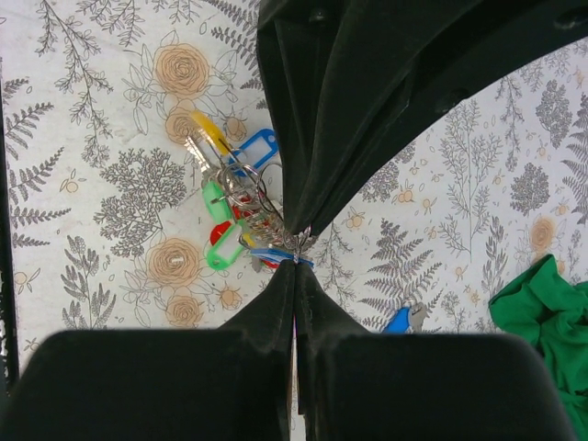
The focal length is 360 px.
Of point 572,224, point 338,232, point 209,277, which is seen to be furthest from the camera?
point 572,224

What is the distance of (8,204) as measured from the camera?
0.793 ft

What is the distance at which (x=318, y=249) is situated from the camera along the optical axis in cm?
32.5

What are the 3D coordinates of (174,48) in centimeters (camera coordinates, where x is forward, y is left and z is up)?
(26.3, 9.1, 13.0)

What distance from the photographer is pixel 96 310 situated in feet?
0.88

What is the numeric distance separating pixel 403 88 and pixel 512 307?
0.41 metres

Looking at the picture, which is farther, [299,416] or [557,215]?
[557,215]

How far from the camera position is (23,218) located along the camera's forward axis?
24.5 centimetres

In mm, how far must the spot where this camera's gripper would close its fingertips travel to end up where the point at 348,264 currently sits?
195

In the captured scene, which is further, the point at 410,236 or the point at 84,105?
the point at 410,236

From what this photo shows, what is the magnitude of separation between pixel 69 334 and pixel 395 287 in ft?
1.15

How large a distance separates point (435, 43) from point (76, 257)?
0.887ft

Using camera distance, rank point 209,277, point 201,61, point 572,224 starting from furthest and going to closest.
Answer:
point 572,224, point 209,277, point 201,61

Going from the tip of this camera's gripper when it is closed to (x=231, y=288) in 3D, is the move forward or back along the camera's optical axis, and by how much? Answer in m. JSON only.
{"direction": "forward", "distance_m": 0.153}

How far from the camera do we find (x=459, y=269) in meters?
0.39

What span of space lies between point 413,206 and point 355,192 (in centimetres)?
24.5

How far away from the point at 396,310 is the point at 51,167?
12.65 inches

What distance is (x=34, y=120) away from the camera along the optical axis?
24.0 cm

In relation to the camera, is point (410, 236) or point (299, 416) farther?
point (410, 236)

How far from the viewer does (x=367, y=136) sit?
10.7 centimetres

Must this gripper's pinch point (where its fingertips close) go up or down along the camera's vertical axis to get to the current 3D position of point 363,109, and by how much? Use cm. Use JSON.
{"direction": "up", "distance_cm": 4.9}

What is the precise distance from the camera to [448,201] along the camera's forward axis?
0.37 m

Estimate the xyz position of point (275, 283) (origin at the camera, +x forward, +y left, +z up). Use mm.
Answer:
(115, 7, -19)

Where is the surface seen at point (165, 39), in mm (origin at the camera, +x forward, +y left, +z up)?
(260, 96, 136)

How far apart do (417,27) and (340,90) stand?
2.4cm

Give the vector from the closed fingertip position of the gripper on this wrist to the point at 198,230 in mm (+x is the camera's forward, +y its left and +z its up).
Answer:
(138, 78, 14)

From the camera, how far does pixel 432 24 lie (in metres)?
0.07
